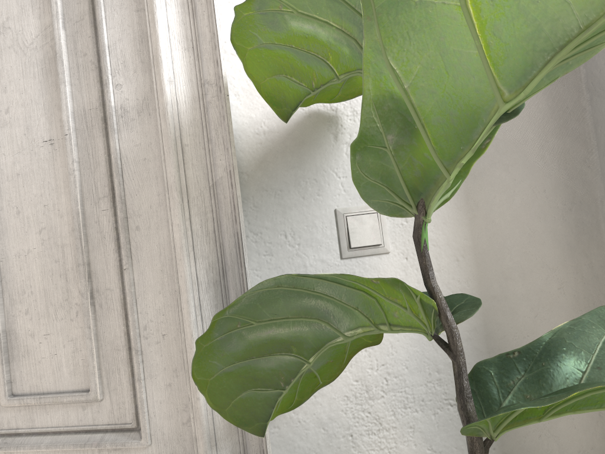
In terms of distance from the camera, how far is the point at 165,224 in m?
0.81

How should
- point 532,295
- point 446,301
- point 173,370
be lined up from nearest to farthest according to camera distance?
point 446,301
point 173,370
point 532,295

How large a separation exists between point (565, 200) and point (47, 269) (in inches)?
34.9

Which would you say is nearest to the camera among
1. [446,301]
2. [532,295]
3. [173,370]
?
[446,301]

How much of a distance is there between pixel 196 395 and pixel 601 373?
0.54m

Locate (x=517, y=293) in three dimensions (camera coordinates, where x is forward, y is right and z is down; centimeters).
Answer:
(87, 36, 10)

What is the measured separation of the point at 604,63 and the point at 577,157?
16 cm

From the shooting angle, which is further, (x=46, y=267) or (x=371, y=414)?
(x=46, y=267)

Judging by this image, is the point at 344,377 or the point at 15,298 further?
the point at 15,298

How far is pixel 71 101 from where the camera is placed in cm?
87

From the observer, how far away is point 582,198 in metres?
0.90

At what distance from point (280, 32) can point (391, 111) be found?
298 mm

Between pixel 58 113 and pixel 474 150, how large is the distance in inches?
29.2

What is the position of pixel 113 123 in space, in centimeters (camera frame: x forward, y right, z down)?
(83, -30, -17)

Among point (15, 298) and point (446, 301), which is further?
point (15, 298)

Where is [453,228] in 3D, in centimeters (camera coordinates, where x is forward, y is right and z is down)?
(86, 25, 0)

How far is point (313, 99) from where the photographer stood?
0.80 meters

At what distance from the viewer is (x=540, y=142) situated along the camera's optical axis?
892 mm

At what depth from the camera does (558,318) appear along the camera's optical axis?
2.87 ft

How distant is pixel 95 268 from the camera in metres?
0.86

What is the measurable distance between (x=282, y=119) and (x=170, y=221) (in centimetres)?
23

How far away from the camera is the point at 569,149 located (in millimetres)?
899

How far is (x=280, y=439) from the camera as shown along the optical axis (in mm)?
795
